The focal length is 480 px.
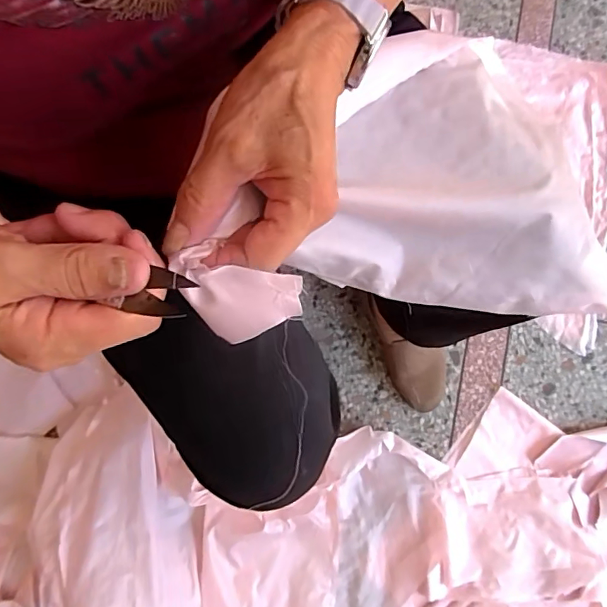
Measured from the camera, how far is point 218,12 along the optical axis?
0.258 metres

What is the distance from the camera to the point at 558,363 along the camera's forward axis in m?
0.763

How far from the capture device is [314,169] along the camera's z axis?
22.8 centimetres

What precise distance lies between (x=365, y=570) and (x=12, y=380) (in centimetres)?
62.4

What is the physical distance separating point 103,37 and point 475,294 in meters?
0.295

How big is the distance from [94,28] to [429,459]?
695 mm

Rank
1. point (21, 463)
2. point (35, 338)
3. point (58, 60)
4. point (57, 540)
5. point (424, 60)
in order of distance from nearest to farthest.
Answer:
point (35, 338) → point (58, 60) → point (424, 60) → point (57, 540) → point (21, 463)

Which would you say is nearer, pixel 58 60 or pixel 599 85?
pixel 58 60

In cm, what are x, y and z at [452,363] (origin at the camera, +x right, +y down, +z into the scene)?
(25.1, 9.9, 78.1)

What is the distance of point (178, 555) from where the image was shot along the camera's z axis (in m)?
0.727

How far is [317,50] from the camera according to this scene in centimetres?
23.6

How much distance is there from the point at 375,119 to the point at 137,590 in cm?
64.8

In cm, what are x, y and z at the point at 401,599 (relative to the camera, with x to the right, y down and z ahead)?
(14.9, 43.3, 71.8)

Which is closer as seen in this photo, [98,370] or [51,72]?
[51,72]

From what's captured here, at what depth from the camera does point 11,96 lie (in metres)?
0.262

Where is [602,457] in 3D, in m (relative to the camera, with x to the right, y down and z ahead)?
(0.477, 0.243, 0.724)

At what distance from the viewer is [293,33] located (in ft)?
0.768

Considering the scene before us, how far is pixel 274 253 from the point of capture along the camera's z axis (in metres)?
0.238

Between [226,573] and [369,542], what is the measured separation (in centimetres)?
21.2

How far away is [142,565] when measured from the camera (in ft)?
2.221

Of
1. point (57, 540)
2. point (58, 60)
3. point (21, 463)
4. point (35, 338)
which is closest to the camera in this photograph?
point (35, 338)

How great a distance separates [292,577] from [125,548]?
9.40 inches

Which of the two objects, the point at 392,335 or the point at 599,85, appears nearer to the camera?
the point at 392,335
